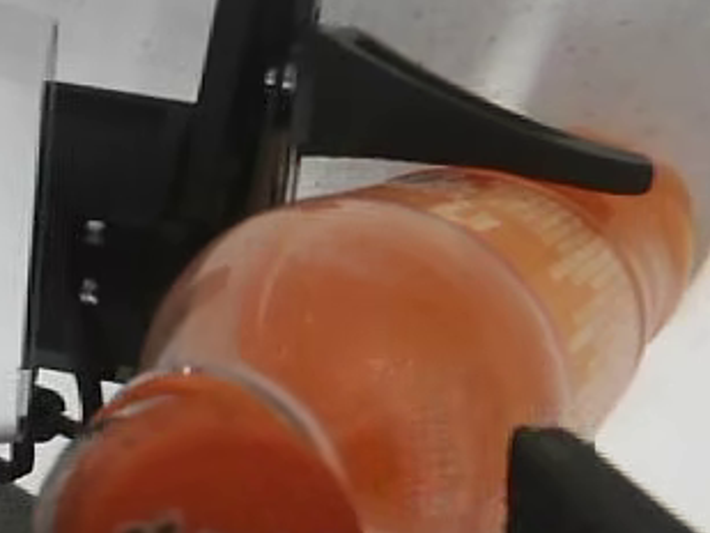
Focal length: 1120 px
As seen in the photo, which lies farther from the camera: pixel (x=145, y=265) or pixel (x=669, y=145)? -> pixel (x=669, y=145)
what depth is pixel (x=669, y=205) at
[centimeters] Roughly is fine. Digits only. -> 28
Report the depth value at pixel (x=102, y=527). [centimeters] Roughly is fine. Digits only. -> 10
